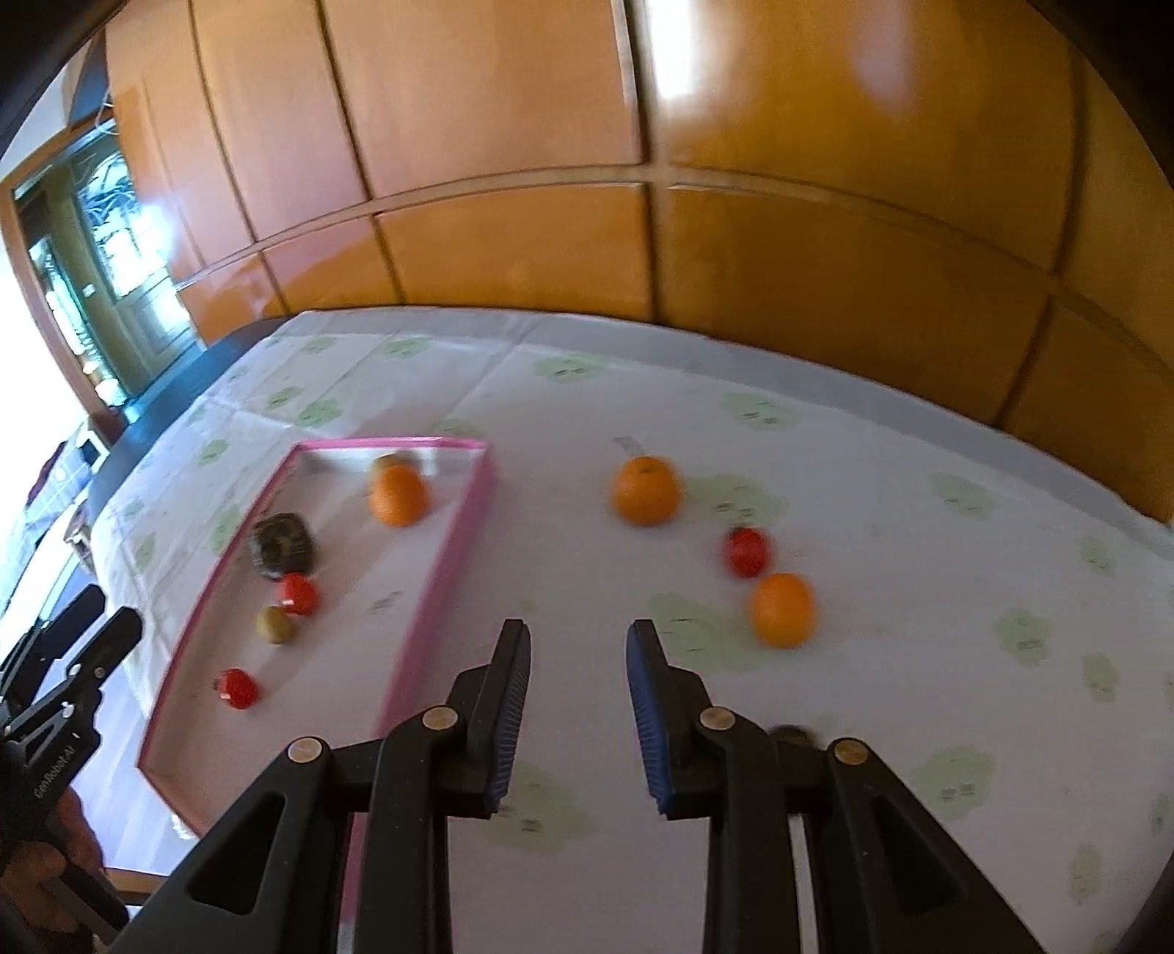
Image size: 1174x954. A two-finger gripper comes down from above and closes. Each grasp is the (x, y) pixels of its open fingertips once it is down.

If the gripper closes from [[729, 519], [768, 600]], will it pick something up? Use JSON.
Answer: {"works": false, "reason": "blocked"}

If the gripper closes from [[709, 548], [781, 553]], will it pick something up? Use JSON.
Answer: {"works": true}

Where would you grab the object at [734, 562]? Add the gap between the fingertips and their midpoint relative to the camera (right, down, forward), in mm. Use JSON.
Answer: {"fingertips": [[703, 562], [786, 554]], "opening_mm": 50, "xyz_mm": [95, 26, 243]}

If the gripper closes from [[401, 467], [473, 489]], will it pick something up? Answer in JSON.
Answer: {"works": false, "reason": "slips"}

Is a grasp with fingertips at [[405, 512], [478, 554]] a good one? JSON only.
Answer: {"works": false, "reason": "finger_hits_object"}

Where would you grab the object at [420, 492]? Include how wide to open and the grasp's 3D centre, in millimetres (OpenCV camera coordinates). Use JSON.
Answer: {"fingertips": [[370, 531], [445, 488]], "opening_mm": 59, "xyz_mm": [-113, -2, 282]}

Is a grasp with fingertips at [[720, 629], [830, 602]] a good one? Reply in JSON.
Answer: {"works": true}

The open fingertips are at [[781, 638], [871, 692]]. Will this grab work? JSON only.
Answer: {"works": false, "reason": "finger_hits_object"}

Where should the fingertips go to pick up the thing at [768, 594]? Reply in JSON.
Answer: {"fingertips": [[734, 590], [823, 648]]}

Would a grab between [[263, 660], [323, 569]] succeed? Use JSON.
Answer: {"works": true}

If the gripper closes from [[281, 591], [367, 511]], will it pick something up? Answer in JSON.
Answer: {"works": false, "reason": "slips"}

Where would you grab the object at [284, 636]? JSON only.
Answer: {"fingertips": [[253, 655], [339, 572]]}

